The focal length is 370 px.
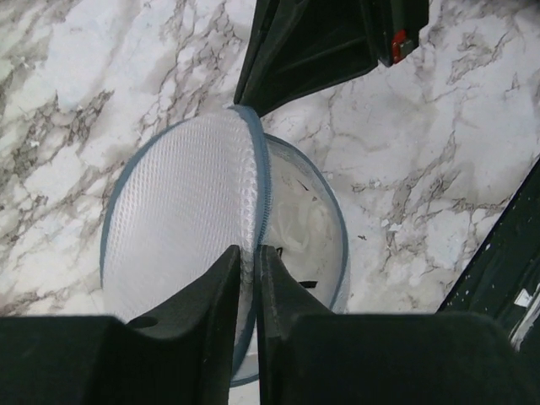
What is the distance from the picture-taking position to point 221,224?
158 mm

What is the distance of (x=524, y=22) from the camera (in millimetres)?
392

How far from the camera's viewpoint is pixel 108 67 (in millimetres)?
373

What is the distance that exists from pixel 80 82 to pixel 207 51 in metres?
0.133

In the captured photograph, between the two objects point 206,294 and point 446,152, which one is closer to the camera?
point 206,294

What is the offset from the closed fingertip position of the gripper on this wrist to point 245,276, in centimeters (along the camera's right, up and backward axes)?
(-0.1, -0.8, 0.9)

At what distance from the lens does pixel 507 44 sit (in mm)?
387

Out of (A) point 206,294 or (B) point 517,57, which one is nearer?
(A) point 206,294

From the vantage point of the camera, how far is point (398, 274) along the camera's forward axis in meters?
0.337

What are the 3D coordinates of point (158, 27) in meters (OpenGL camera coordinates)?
(-0.118, 0.184, -0.383)

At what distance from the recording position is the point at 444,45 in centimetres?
38.5

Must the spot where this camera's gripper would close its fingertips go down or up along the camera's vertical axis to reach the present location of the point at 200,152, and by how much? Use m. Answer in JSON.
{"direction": "up", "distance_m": 0.046}

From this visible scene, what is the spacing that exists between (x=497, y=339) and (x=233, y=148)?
14.8cm

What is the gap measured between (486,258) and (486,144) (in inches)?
4.45

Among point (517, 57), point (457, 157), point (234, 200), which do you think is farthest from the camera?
point (517, 57)

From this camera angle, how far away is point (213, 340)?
3.04 inches

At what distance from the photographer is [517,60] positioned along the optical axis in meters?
0.383

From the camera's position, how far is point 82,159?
1.157 ft

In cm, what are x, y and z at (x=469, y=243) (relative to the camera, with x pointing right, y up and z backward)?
(18.8, -3.9, -34.3)

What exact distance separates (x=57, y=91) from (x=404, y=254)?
377mm

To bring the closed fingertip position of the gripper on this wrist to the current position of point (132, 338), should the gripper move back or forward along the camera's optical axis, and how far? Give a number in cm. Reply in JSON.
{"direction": "back", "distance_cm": 10.9}

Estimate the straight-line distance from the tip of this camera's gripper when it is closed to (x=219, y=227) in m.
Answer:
0.019

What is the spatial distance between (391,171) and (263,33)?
8.56 inches

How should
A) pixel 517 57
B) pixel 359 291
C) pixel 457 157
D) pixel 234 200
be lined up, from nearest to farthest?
1. pixel 234 200
2. pixel 359 291
3. pixel 457 157
4. pixel 517 57

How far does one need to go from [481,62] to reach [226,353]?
0.410 m

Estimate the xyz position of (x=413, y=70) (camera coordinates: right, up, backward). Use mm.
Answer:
(148, 136, -378)

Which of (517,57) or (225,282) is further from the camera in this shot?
(517,57)
